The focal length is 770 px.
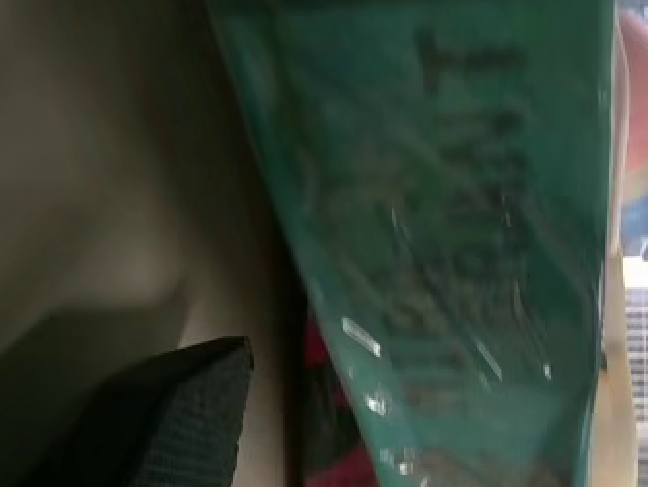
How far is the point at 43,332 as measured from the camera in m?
0.081

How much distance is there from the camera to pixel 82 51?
0.083m

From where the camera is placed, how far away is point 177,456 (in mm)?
77

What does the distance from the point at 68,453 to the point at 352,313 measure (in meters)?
0.039

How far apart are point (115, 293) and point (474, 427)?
53 mm

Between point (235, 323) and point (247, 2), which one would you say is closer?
point (247, 2)

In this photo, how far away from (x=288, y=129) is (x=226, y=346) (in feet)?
0.101

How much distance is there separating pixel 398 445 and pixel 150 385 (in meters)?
0.049

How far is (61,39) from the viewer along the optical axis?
0.081 meters

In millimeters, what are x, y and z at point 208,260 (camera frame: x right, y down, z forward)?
(-16, 3, 113)

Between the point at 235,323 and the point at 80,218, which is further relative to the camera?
the point at 235,323

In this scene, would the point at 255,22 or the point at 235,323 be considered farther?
the point at 235,323

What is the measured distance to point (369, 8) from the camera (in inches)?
2.86

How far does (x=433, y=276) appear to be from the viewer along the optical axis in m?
0.092

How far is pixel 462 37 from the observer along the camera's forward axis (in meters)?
0.072

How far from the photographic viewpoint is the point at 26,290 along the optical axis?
7.8 cm

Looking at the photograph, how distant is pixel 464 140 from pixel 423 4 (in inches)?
0.57

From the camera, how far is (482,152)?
79mm

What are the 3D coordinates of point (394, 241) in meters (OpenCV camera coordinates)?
(0.008, 0.000, 0.089)

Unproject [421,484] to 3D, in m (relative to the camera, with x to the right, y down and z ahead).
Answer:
(0.016, 0.040, 0.123)

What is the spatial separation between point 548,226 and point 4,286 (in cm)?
5.5
